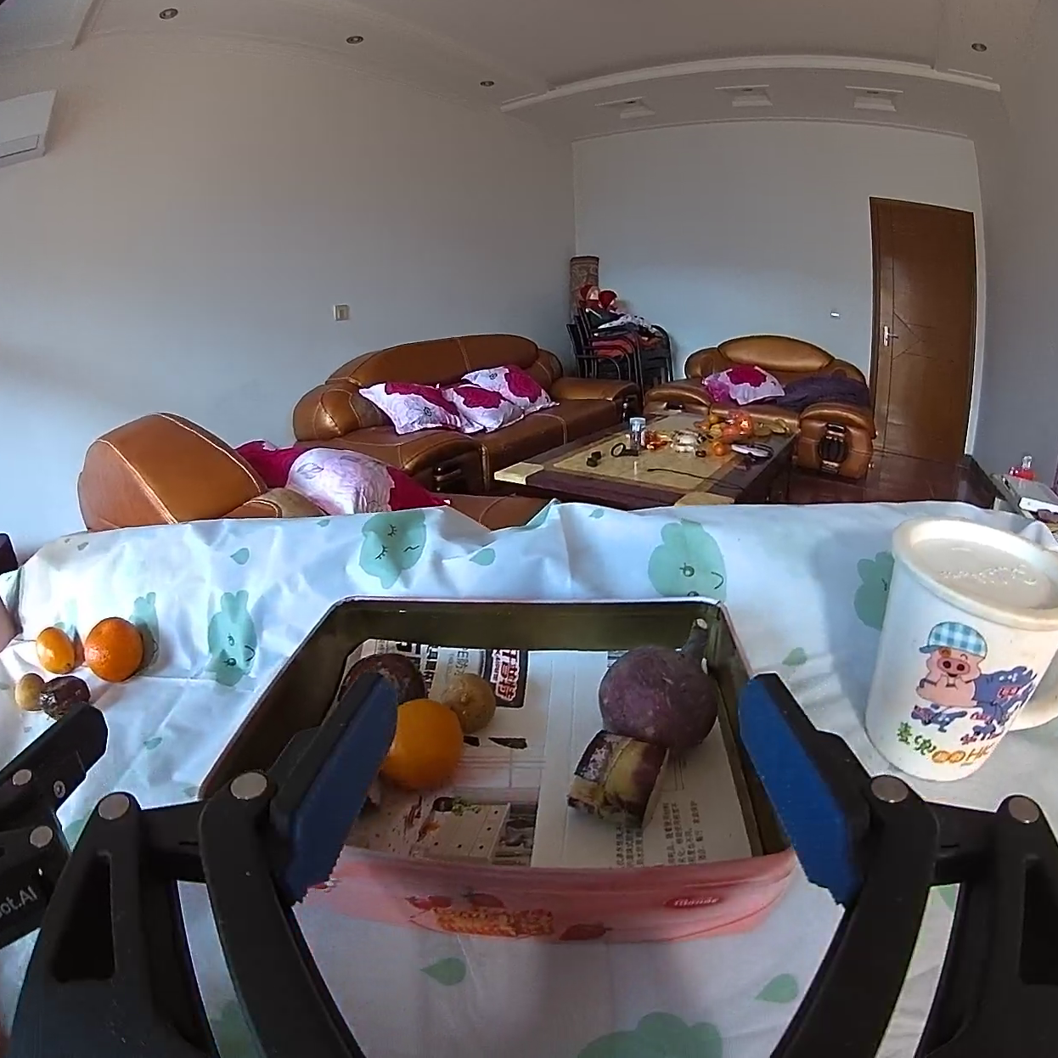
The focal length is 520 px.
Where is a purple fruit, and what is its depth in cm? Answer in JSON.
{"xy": [655, 695], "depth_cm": 19.5}
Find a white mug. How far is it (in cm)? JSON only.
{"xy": [986, 642], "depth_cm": 14.2}
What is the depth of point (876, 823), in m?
0.062
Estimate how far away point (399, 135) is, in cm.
247.1
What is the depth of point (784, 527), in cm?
29.7
